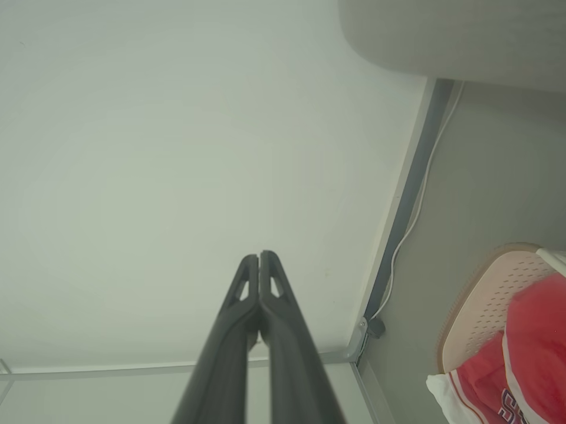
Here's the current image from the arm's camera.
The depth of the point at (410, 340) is 84.5 cm.
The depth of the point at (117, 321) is 83.7 cm.
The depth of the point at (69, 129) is 60.3 cm.
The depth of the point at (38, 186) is 63.5 cm.
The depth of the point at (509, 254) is 40.8 cm.
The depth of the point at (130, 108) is 61.3 cm.
